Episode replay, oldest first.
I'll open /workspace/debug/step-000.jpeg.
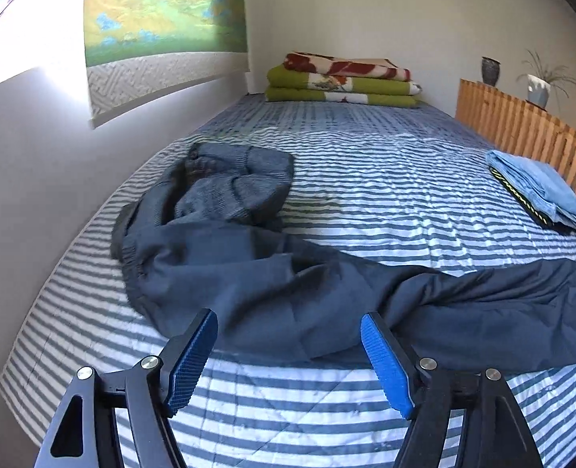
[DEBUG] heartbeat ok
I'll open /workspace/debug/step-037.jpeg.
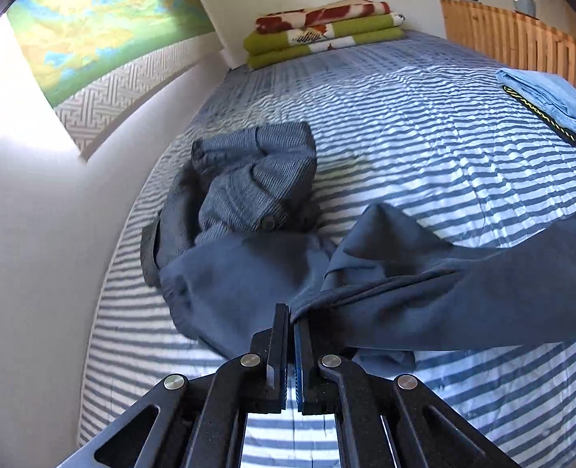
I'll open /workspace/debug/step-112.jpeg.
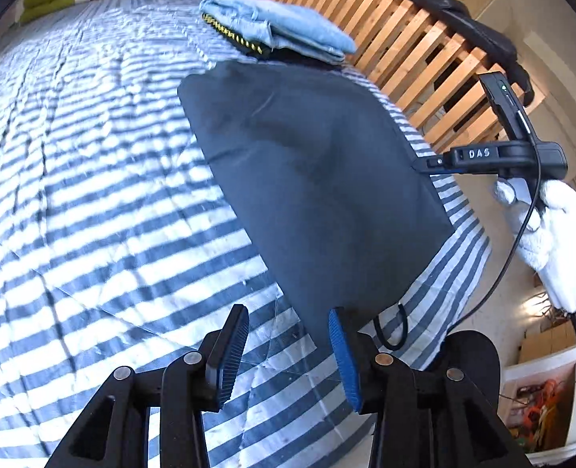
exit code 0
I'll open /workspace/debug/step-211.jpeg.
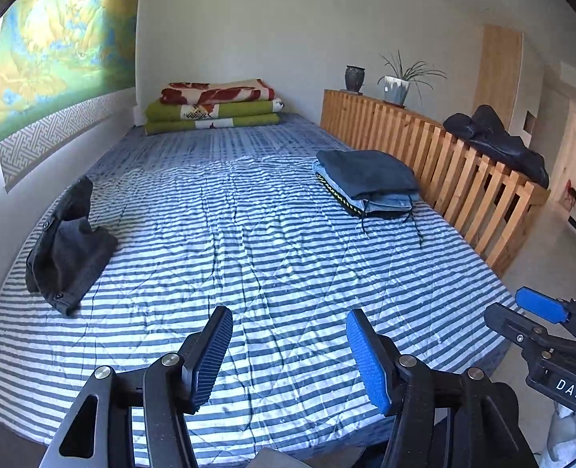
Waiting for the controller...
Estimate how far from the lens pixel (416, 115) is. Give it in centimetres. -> 80.6 centimetres
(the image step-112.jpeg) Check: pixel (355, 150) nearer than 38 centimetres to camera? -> yes
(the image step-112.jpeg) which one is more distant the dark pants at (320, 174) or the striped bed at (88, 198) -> the dark pants
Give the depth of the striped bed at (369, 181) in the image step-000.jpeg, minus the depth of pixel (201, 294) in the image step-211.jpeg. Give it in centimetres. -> 6.5 centimetres
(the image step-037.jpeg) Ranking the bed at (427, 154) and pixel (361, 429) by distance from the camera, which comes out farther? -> the bed at (427, 154)
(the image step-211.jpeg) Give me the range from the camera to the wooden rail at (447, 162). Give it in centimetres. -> 64.3 centimetres
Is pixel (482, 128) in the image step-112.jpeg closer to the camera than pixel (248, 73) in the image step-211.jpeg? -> yes
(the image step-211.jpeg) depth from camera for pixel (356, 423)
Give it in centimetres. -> 24.1 centimetres
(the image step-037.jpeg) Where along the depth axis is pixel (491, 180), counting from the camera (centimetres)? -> 25.0 centimetres
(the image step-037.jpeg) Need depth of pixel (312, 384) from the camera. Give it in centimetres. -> 6.6 centimetres
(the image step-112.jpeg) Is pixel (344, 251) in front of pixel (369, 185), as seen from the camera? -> yes
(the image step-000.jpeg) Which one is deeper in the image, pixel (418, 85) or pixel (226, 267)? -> pixel (418, 85)
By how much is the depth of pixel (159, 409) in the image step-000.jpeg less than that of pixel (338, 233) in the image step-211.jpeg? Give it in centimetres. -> 51.1 centimetres
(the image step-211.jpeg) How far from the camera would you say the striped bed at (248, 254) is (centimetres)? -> 48.2 centimetres
